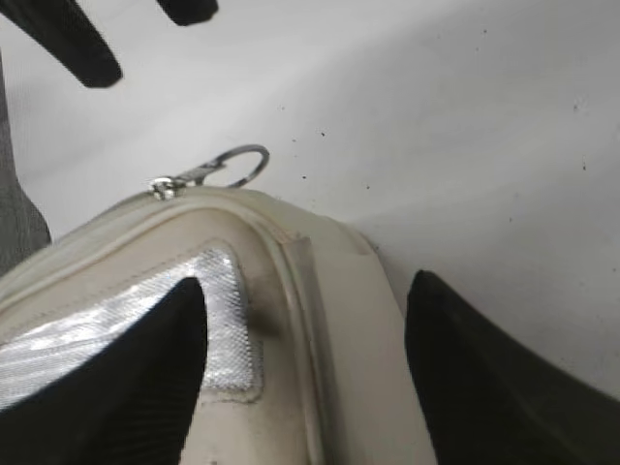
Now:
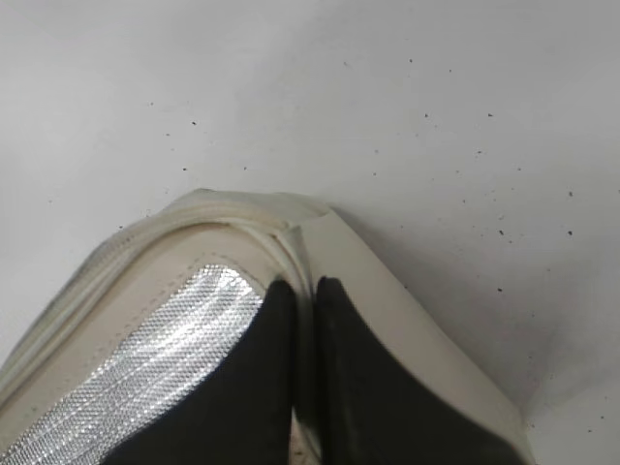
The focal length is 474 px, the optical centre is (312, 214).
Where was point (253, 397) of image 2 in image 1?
on the gripper
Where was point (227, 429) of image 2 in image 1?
on the gripper
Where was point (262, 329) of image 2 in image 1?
on the gripper
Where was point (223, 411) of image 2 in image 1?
on the gripper
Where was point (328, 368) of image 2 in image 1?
on the gripper
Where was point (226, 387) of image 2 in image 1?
on the gripper
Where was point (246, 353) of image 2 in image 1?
on the gripper
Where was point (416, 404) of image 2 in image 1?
on the gripper
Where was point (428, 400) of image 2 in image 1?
on the gripper
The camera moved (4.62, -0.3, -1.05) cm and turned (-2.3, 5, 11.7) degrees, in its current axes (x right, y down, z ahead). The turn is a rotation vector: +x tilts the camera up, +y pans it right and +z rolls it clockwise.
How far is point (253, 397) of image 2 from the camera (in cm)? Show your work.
Match in image 1: it moves with the camera, so can't triangulate
Estimated depth ≈ 7.0 cm
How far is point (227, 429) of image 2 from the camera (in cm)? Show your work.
Match in image 1: it moves with the camera, so can't triangulate
Estimated depth ≈ 6.2 cm
